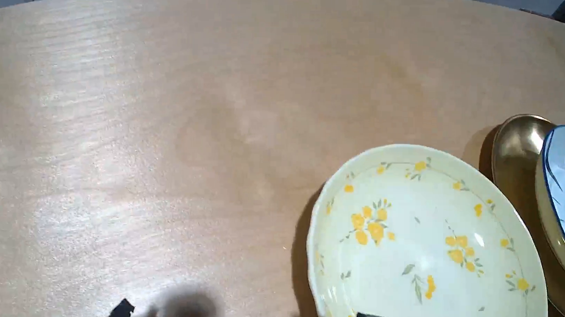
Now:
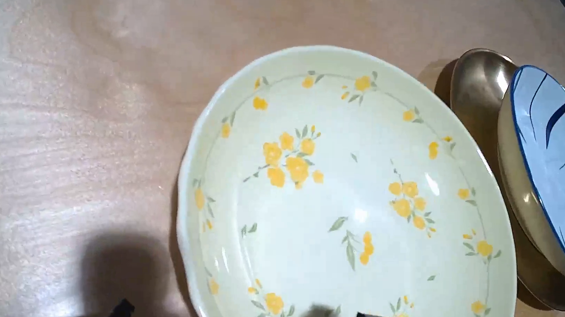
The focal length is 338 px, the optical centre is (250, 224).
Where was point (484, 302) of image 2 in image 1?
out of view
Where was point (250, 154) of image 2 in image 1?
[344, 223]
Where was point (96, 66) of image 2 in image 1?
[236, 166]
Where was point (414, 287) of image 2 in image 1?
[468, 316]
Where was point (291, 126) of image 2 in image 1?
[370, 201]
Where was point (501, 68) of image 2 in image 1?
[535, 128]
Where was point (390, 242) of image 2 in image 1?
[448, 282]
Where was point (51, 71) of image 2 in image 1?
[207, 171]
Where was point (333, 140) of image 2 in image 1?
[401, 208]
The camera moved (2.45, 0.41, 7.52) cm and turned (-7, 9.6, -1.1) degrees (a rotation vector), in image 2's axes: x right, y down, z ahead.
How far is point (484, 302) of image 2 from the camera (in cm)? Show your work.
Same point in image 1: out of view, so can't triangulate
Depth ≈ 16.7 cm
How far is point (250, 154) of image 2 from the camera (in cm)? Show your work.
Same point in image 1: (344, 223)
Lens distortion: small
Corrected for the turn = (344, 223) rotated by (7, -9.6, 1.1) degrees = (286, 183)
Shift in x = 286 - 250 = 36 px
Pixels from centre = 286 - 250 = 36 px
Depth = (focal length · move right - pixels from centre · move ahead) / shift = (338 · 2.45 - 36 · 7.52) / 36 = (828.1 - 270.72) / 36 = 557.38 / 36 = 15.5 cm
